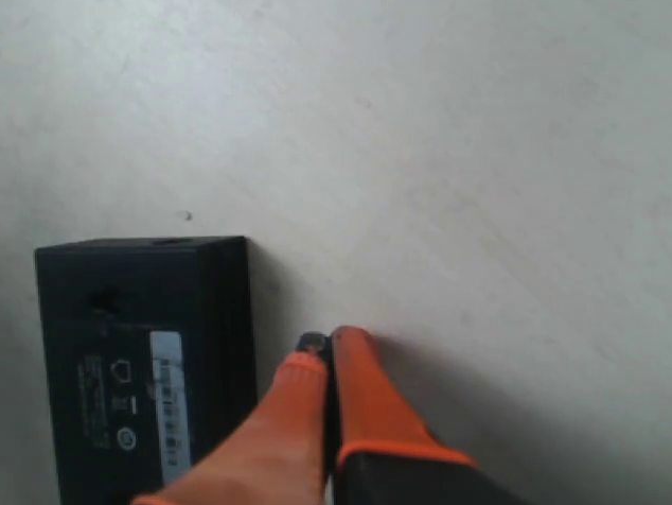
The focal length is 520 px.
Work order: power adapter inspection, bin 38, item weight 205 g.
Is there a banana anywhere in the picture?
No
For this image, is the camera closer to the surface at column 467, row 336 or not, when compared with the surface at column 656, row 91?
Nope
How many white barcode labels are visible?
One
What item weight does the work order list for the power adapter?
The work order lists an item weight of 205 g.
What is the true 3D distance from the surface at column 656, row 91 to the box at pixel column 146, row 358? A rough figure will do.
5 inches
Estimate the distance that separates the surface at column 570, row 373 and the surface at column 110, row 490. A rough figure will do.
5 inches
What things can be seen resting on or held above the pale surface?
A black box-shaped device and orange-and-black gripper jaws
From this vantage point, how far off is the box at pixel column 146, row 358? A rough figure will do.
5 inches
